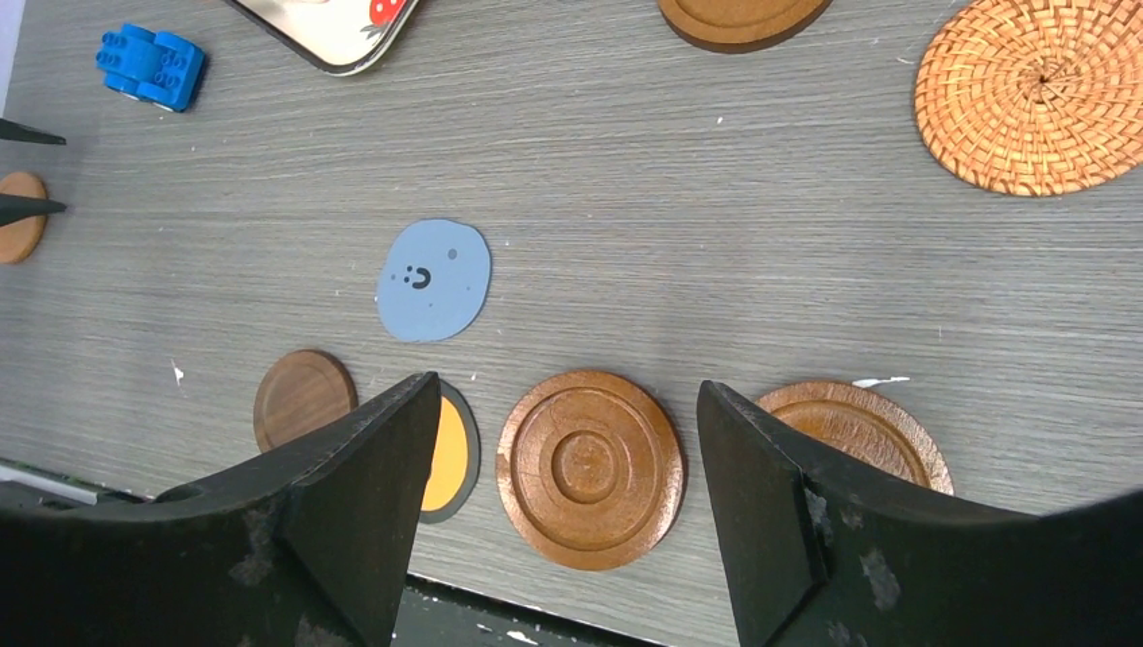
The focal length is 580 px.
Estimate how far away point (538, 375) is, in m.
0.35
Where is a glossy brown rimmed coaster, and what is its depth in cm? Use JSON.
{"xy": [589, 457], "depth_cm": 32.8}
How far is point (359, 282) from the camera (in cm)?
40.6
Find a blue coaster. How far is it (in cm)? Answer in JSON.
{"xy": [434, 279], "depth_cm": 38.2}
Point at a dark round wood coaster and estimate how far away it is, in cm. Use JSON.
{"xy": [307, 391], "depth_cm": 40.3}
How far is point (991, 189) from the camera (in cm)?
27.4
